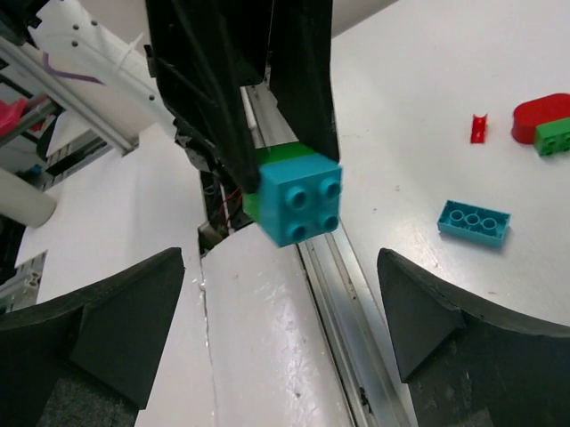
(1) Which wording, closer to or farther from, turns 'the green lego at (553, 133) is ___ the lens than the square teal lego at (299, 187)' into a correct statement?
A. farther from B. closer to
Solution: A
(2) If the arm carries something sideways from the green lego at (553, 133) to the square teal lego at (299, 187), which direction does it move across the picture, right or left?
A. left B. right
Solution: A
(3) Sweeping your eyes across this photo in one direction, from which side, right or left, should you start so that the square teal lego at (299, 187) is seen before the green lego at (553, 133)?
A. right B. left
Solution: B
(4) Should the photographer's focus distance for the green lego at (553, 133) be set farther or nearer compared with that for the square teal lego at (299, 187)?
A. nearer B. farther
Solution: B
